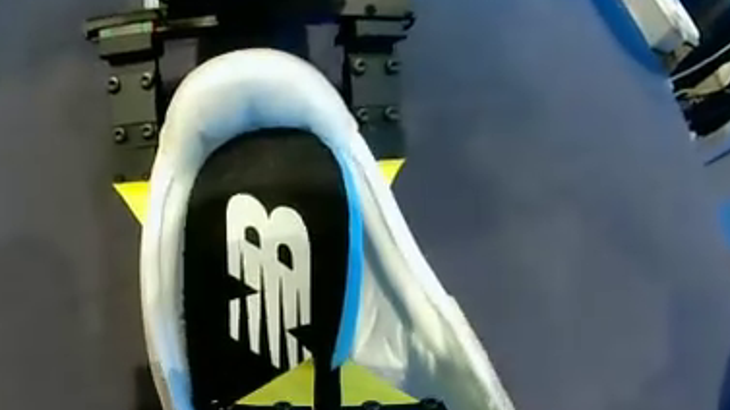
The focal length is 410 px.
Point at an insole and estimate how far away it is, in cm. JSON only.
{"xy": [266, 234], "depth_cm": 11.0}
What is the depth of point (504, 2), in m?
0.293
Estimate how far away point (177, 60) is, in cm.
23.1
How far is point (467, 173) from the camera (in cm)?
23.4
